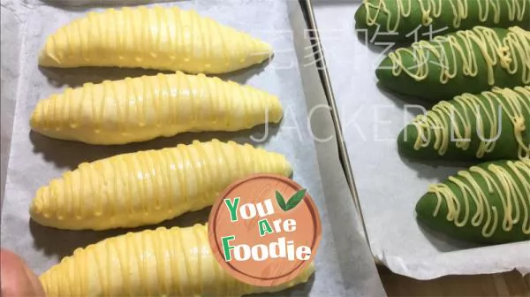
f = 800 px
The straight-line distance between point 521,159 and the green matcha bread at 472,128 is 3.9cm.
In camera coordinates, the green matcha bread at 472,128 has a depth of 54.6cm.
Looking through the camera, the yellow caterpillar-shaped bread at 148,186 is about 50.0cm away.
